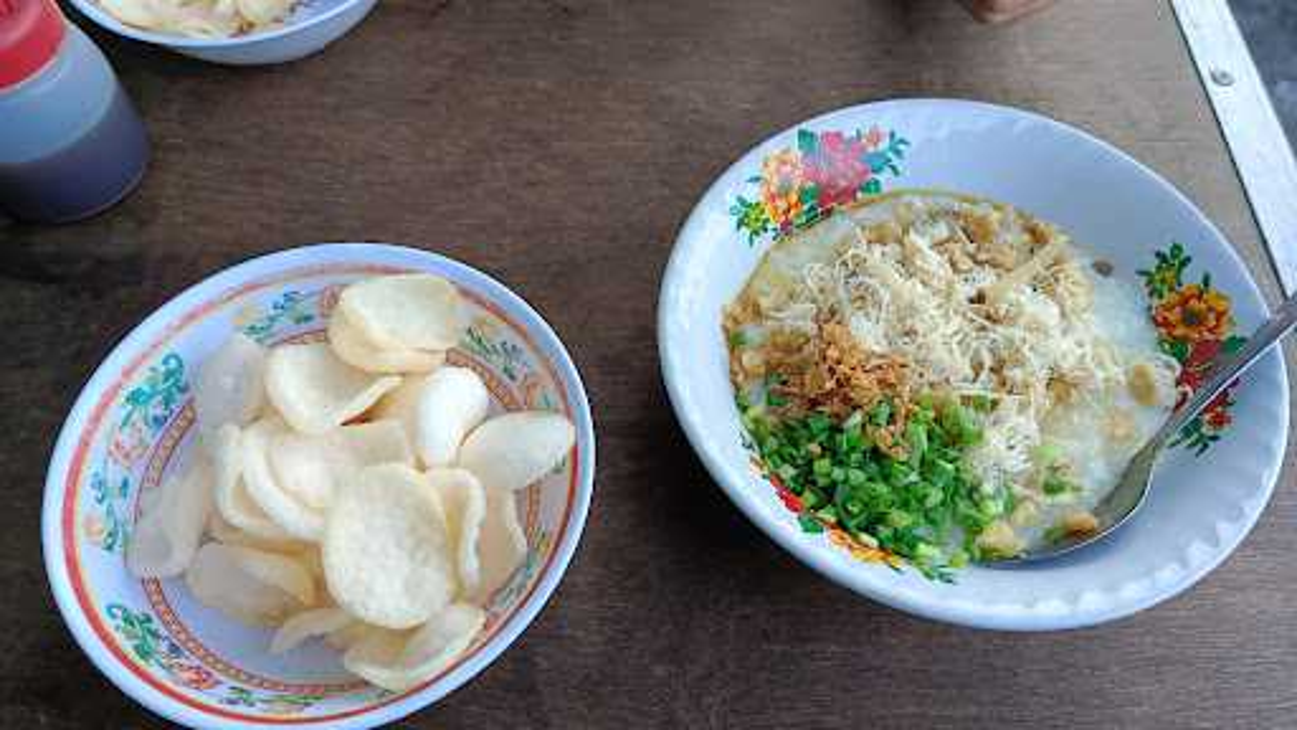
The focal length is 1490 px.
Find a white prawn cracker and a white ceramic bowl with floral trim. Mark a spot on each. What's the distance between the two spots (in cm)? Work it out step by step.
White prawn cracker: at (388, 548), depth ≈ 43.1 cm
White ceramic bowl with floral trim: at (1060, 196), depth ≈ 54.6 cm
Gap across the image ≈ 25.3 cm
Depth gap = 54.6 - 43.1 = 11.5 cm
Straight-line distance = sqrt(gap across the image^2 + depth gap^2) = sqrt(25.3^2 + 11.5^2) = 27.8 cm
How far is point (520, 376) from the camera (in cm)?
48.0
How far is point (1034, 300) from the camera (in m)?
0.522
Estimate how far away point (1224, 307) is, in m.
0.519
